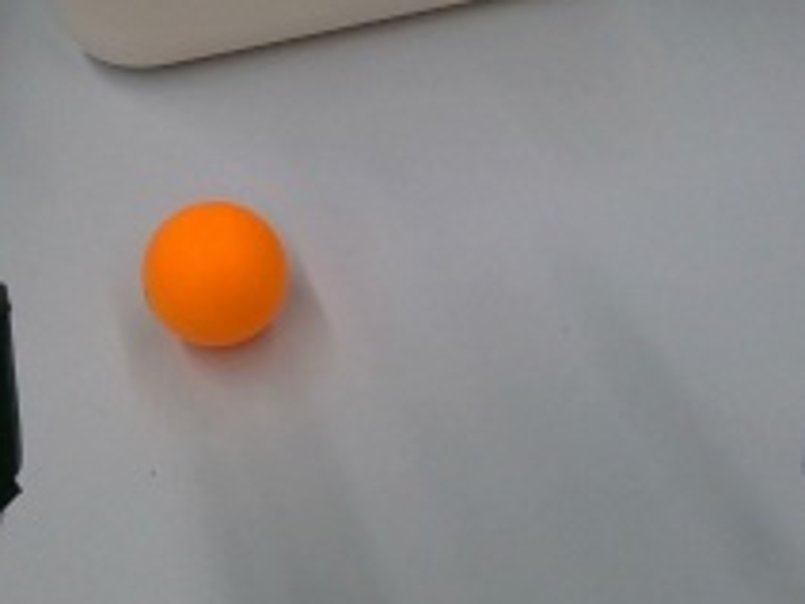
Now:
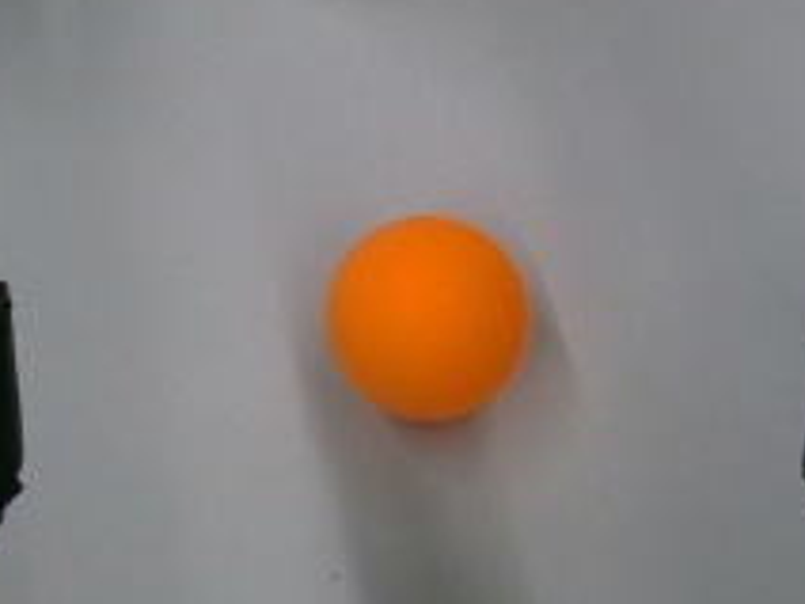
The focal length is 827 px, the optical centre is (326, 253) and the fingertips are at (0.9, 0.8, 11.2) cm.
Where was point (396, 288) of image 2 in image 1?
[191, 246]
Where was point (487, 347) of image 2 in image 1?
[259, 287]
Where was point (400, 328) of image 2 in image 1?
[194, 274]
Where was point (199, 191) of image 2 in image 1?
[49, 224]
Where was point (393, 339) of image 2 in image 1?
[189, 283]
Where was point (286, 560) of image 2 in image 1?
[118, 462]
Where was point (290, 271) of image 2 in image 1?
[119, 274]
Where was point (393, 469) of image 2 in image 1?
[197, 390]
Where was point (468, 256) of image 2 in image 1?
[244, 226]
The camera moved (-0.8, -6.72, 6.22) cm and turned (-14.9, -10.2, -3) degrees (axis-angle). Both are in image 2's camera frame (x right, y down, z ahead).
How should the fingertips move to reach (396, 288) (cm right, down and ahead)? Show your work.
Match in image 1: (191, 246)
Lens distortion: small
With the camera's turn undone = (191, 246) rotated by (14.9, 10.2, 3) degrees = (344, 23)
Parallax in y = 23 - 288 = -265 px
Pixels from centre = 23 - 253 = -230 px
Depth = (focal length × move down - pixels from centre × move ahead) / parallax = (827 × (-6.72) - (-230) × 6.22) / (-265) = (-5557.44 - (-1430.6)) / (-265) = -4126.84 / (-265) = 15.6 cm
Right of the camera = (x - centre x) × depth / focal length = (396 - 326) × 15.6 / 827 = 1.3 cm
Down from the camera = (y - centre y) × depth / focal length = (288 - 253) × 15.6 / 827 = 0.7 cm
From the fingertips = (right, down, depth) - fingertips = (1.3, 0.7, 15.6) - (0.9, 0.8, 11.2) = (0.4, -0.1, 4.4) cm
Would the fingertips close on that exact spot? no
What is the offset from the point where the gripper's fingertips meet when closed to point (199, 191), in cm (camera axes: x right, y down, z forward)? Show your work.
Match in image 1: (49, 224)
Lens distortion: small
With the camera's turn undone = (49, 224) rotated by (14.9, 10.2, 3) degrees = (205, -4)
Parallax in y = -4 - 191 = -195 px
Pixels from centre = -4 - 253 = -257 px
Depth = (focal length × move down - pixels from centre × move ahead) / parallax = (827 × (-6.72) - (-257) × 6.22) / (-195) = (-5557.44 - (-1598.54)) / (-195) = -3958.9 / (-195) = 20.3 cm
Right of the camera = (x - centre x) × depth / focal length = (199 - 326) × 20.3 / 827 = -3.1 cm
Down from the camera = (y - centre y) × depth / focal length = (191 - 253) × 20.3 / 827 = -1.5 cm
From the fingertips = (right, down, depth) - fingertips = (-3.1, -1.5, 20.3) - (0.9, 0.8, 11.2) = (-4.0, -2.3, 9.1) cm
Would the fingertips close on that exact spot? no
